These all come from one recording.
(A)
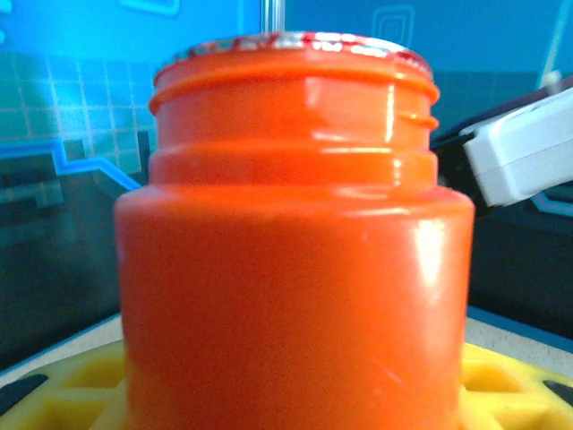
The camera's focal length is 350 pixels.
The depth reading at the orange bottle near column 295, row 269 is 42 millimeters.
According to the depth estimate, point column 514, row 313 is 613 millimeters from the camera.
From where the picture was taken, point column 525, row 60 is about 509 millimeters away.
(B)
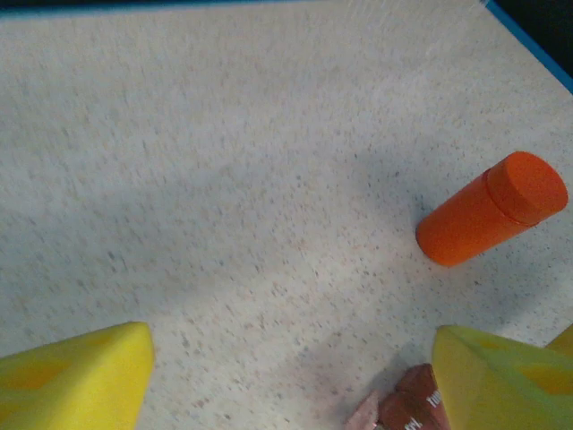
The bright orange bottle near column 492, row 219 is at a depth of 254 millimeters.
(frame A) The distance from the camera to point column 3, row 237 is 452 millimeters.
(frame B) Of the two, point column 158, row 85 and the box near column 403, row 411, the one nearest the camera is the box near column 403, row 411.
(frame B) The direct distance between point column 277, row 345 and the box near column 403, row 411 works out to 94 millimeters.
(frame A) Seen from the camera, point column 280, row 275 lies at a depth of 42 millimeters.
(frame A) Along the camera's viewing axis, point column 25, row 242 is 474 millimeters out.
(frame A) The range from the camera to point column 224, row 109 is 47 millimeters.
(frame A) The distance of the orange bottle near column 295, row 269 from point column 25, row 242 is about 563 millimeters.
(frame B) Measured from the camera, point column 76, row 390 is 64 millimeters away.
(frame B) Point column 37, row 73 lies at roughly 308 millimeters from the camera.
